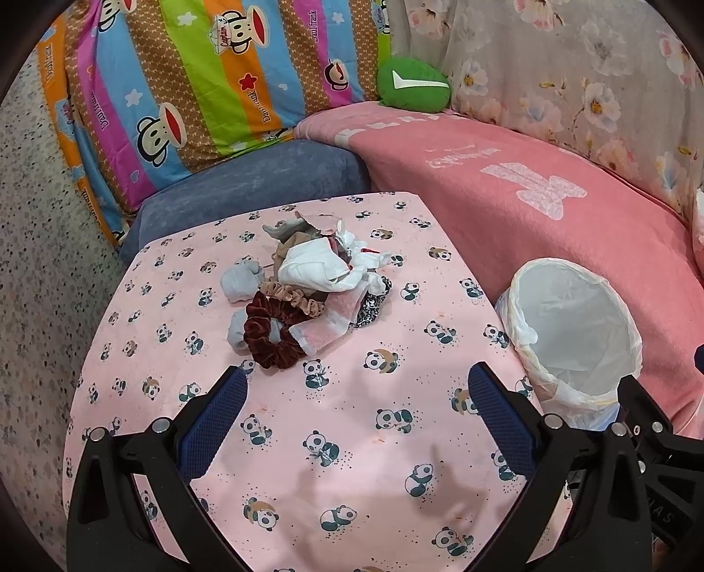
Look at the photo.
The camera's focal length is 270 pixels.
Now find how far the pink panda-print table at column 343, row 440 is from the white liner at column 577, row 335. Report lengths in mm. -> I'd say 445 mm.
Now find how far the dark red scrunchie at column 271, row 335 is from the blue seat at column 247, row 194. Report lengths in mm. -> I'd say 518 mm.
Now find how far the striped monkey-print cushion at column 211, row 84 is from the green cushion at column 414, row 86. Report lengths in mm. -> I'd say 861 mm.
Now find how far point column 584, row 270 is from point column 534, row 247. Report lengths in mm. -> I'd say 107 mm.
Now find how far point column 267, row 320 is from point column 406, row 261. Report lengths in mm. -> I'd say 219 mm.
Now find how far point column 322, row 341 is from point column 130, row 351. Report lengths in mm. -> I'd say 319 mm.
